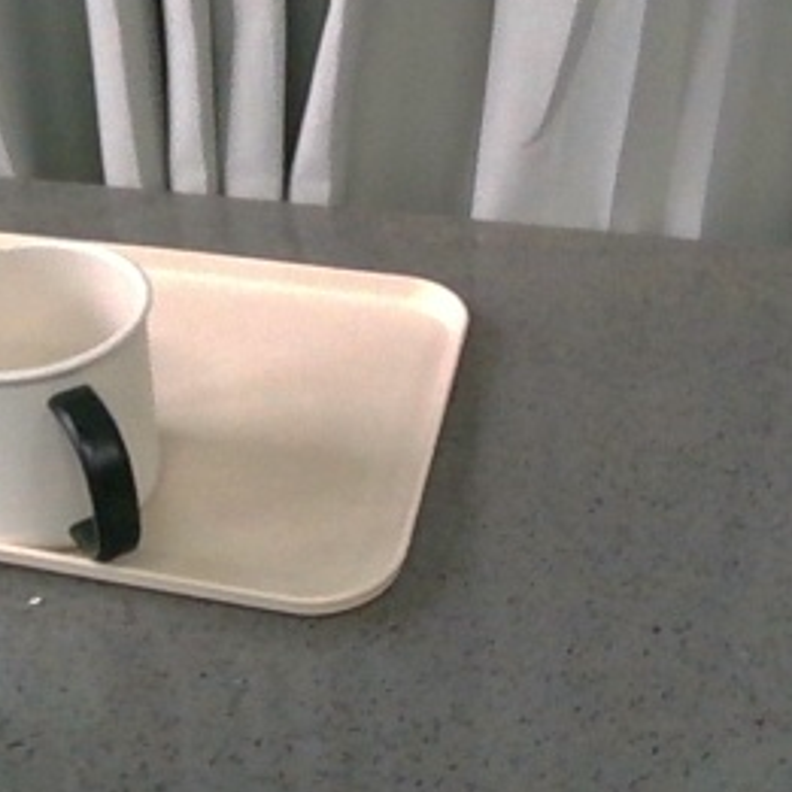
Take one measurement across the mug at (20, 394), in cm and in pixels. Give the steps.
True size ≈ 11.4 cm
Edge pixels: (13, 247), (28, 541)
Size in the image = √((28 − 13)² + (541 − 247)²) = 294 px
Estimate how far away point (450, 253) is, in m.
0.653
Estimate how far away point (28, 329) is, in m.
0.484
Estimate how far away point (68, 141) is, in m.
0.738
